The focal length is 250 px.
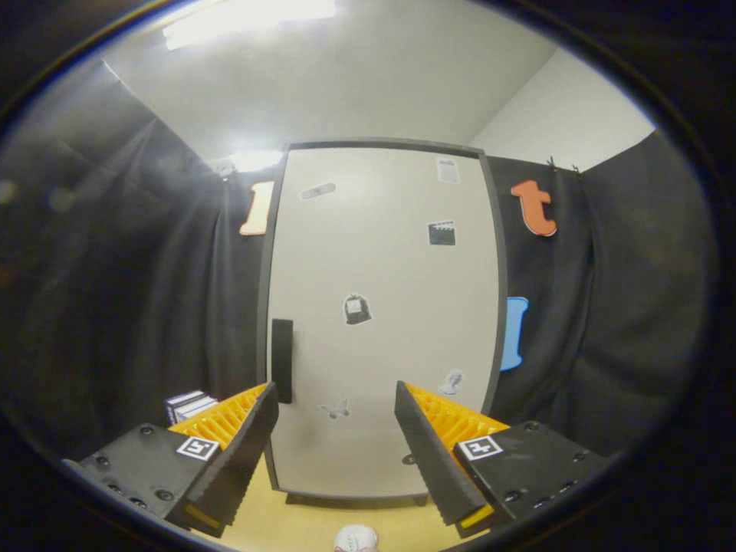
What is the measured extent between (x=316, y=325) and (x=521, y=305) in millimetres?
745

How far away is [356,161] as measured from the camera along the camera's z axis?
14.42 inches

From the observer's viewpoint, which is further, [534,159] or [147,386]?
[534,159]

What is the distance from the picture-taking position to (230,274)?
36.07 inches

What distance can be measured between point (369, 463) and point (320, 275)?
1.179ft

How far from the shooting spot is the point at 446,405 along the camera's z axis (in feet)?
0.362

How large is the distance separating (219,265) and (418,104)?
1.955 metres

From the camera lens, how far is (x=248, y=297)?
0.895 meters

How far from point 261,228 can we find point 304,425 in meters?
0.848

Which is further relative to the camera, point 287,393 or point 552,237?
point 552,237

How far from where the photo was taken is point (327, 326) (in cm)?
33.1

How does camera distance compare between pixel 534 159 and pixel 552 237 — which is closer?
pixel 552 237

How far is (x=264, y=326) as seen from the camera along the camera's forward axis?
33.3cm

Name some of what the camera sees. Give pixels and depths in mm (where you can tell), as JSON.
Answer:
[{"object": "shoe cabinet", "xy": [386, 307], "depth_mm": 335}, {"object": "tan floor", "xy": [301, 525]}, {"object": "white shoe", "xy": [356, 539]}, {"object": "black vertical handle", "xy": [282, 360], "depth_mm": 309}]

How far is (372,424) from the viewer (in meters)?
0.309

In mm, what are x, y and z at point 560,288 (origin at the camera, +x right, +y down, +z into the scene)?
(712, 43, 725)

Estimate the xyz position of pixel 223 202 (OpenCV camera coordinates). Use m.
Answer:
(-0.663, -0.402, 0.987)

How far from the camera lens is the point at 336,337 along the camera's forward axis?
0.329 m
